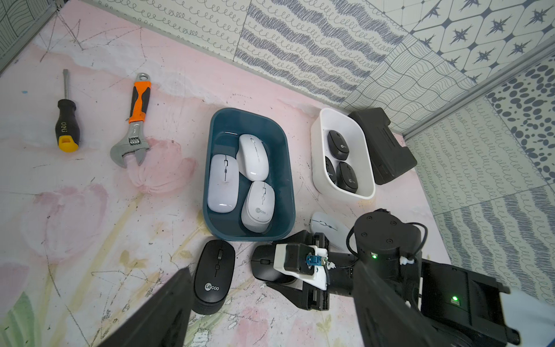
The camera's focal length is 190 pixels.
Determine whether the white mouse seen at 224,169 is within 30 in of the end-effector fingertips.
yes
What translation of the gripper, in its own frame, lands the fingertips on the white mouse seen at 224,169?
left 3.7 in, then down 3.2 in, then forward 10.8 in
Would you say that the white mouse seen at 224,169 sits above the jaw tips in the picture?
yes
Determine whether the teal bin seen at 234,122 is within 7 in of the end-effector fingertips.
no
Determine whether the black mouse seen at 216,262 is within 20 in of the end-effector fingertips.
yes
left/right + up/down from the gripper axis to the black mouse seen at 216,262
left 3.5 in, then down 6.7 in
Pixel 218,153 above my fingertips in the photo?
yes
